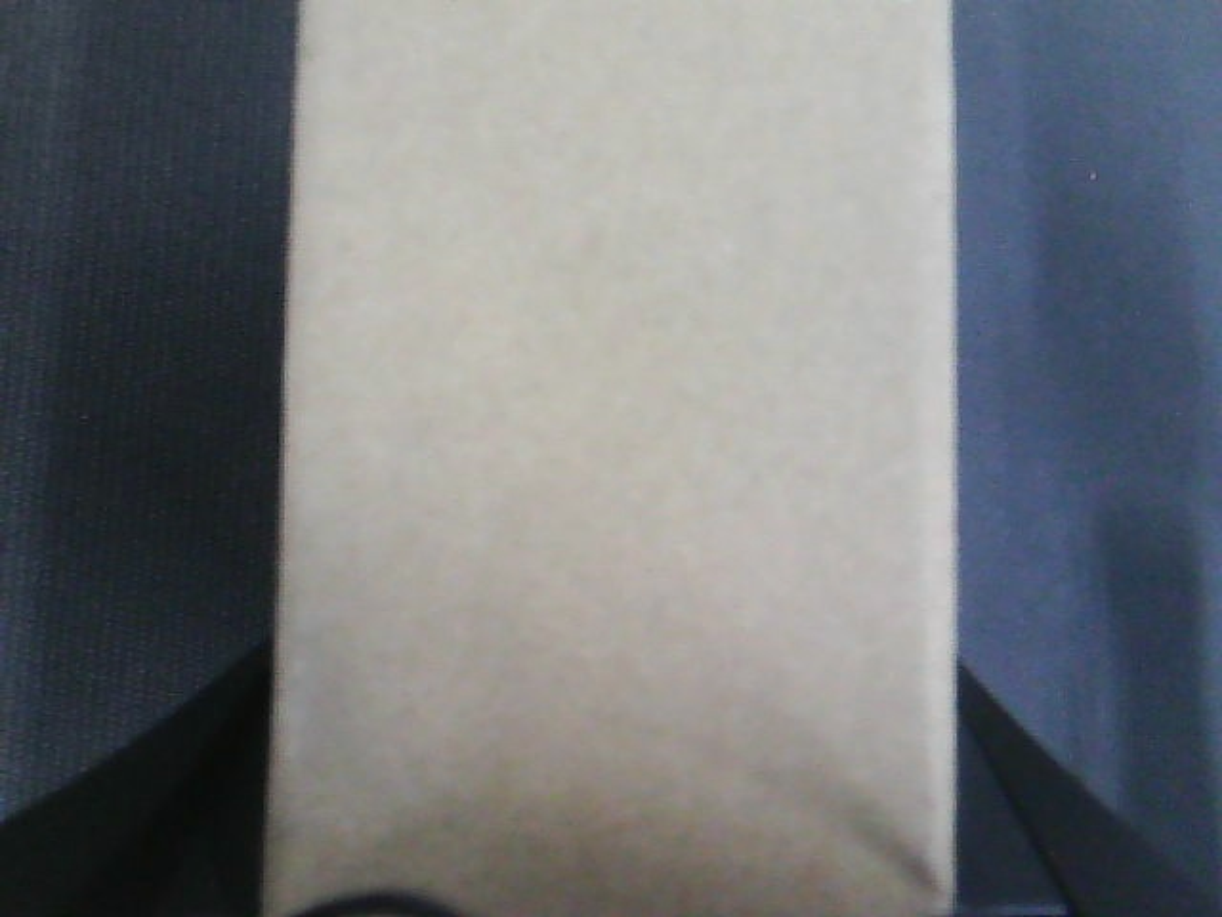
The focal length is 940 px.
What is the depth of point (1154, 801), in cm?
30.1
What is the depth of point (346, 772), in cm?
7.3
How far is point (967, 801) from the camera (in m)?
0.079
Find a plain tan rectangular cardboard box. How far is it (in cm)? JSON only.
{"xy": [617, 602], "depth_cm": 7.5}
